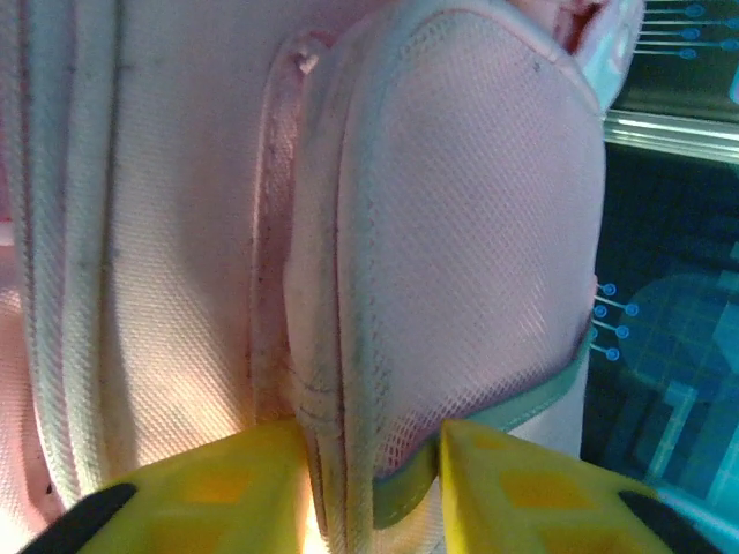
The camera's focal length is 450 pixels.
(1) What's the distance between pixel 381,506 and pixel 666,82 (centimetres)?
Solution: 70.3cm.
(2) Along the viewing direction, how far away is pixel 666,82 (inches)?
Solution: 23.6in.
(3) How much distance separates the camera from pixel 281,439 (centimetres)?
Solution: 7.8cm.
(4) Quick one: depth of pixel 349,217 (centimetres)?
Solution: 11.3cm.
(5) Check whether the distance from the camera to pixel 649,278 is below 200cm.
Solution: Yes.
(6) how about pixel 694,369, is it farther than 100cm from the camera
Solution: No.
